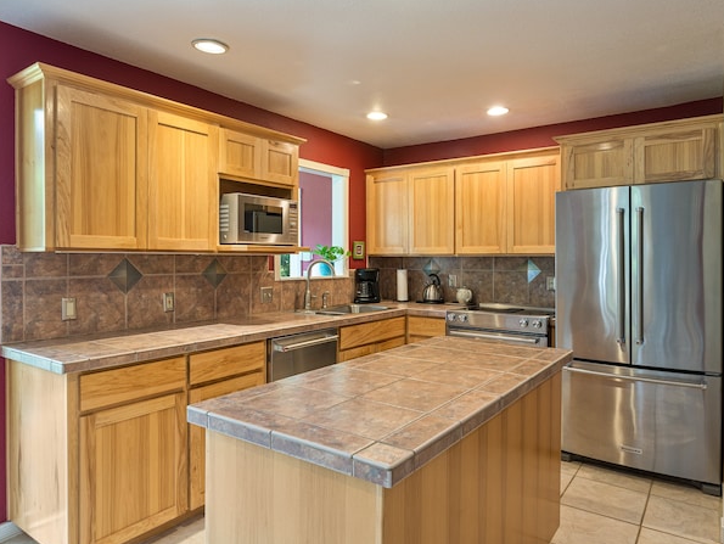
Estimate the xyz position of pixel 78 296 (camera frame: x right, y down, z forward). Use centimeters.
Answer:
(-152, 13, 271)

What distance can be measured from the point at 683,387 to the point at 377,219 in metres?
2.90

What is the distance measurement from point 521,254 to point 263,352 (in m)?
2.31

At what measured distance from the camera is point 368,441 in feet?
3.86

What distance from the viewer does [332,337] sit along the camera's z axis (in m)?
3.47

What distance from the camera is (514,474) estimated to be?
175cm

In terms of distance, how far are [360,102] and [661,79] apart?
200cm

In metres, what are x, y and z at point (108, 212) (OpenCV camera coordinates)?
(-1.28, -0.30, 2.53)

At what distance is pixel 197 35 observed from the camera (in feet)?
8.43

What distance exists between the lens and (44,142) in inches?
90.5

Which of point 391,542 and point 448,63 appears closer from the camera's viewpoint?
point 391,542

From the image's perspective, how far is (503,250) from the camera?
4153 millimetres

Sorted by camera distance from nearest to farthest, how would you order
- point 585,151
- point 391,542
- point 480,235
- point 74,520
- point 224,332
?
point 391,542, point 74,520, point 224,332, point 585,151, point 480,235

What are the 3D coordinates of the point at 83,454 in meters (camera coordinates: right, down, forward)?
(-1.18, 0.78, 2.15)

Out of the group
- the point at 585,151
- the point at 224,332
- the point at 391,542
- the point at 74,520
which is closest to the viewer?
the point at 391,542

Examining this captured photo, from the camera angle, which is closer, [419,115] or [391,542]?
[391,542]

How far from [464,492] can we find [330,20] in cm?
214

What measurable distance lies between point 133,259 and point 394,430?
2.28 meters

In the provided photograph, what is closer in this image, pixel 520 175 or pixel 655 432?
pixel 655 432

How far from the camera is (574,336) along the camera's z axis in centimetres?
332

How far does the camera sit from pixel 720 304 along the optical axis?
281cm

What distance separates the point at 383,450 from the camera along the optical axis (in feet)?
3.67

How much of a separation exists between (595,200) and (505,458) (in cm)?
217
